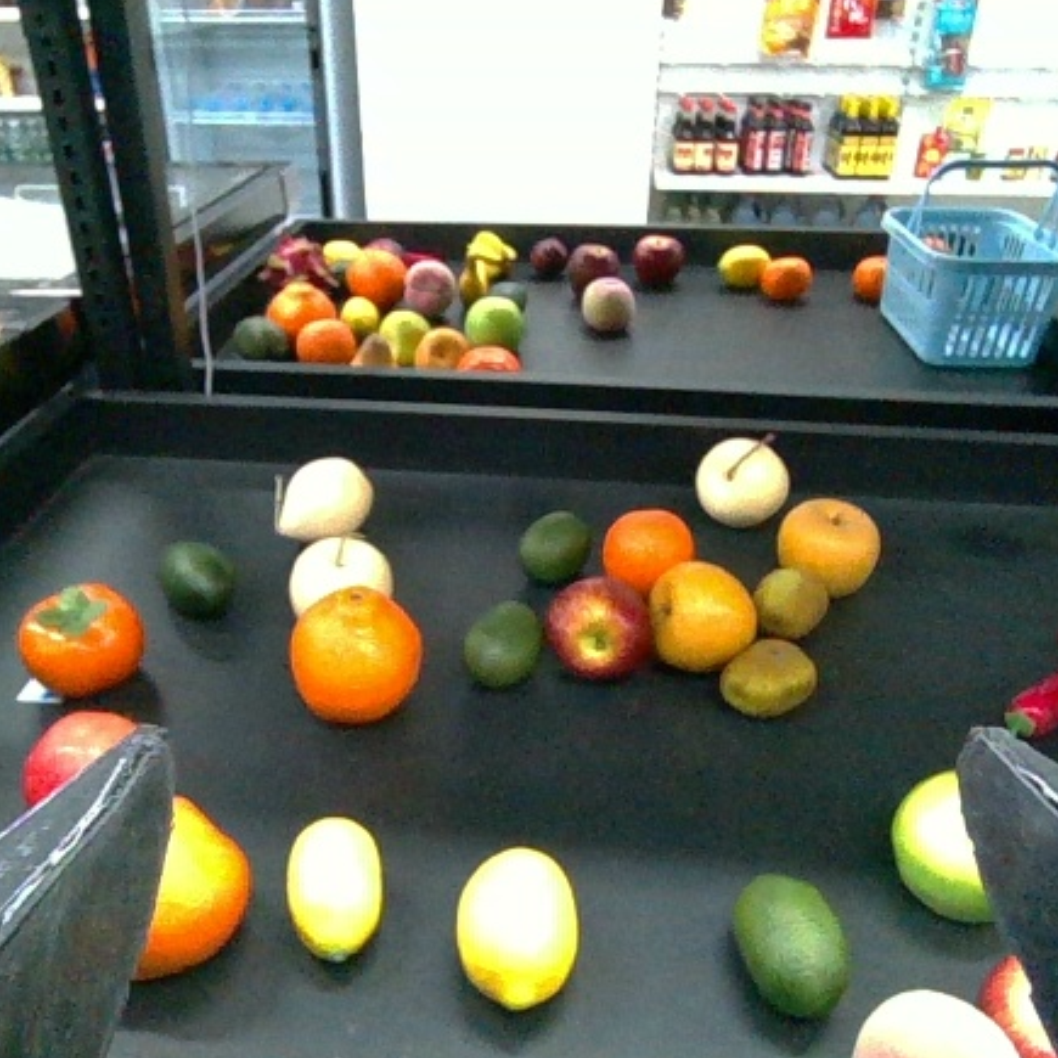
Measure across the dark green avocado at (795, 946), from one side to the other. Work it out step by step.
Physical span ≈ 5.8 cm
Edge pixels: (742, 964), (843, 930)
Span in the image = √((843 − 742)² + (964 − 930)²) = 107 px
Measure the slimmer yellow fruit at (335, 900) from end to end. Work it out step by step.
Physical span ≈ 8.0 cm
Edge pixels: (335, 818), (335, 961)
Span in the image = 961 − 818 = 143 px
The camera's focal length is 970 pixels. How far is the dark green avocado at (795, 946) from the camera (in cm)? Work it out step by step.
Distance from the camera = focal length × physical span ÷ span in the image = 970 × 5.8 ÷ 107 = 52.6 cm
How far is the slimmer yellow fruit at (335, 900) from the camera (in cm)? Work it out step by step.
Distance from the camera = focal length × physical span ÷ span in the image = 970 × 8.0 ÷ 143 = 54.3 cm
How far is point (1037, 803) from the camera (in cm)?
8.8
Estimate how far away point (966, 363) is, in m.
1.411
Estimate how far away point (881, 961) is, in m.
0.550
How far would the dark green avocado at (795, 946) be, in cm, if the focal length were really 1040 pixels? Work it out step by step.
Distance from the camera = focal length × physical span ÷ span in the image = 1040 × 5.8 ÷ 107 = 56.4 cm
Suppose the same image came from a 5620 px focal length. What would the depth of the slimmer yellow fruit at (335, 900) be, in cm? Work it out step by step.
Distance from the camera = focal length × physical span ÷ span in the image = 5620 × 8.0 ÷ 143 = 314.4 cm
